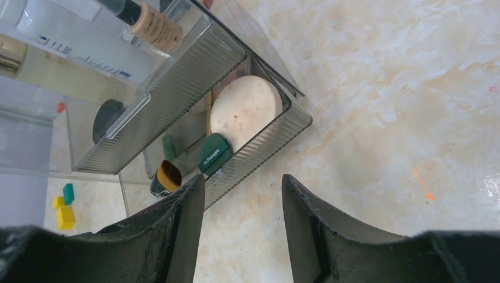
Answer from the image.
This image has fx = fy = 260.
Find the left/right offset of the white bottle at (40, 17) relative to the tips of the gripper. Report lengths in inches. 8in left.
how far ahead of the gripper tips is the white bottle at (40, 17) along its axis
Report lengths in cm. Looks like 16cm.
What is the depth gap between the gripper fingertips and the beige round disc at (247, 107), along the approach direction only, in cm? The beige round disc at (247, 107): 13cm.
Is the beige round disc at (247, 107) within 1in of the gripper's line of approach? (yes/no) no
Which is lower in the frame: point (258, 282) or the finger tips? In the frame, point (258, 282) appears lower than the finger tips.
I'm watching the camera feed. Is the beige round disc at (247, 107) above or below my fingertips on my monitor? The beige round disc at (247, 107) appears above the fingertips in the image.
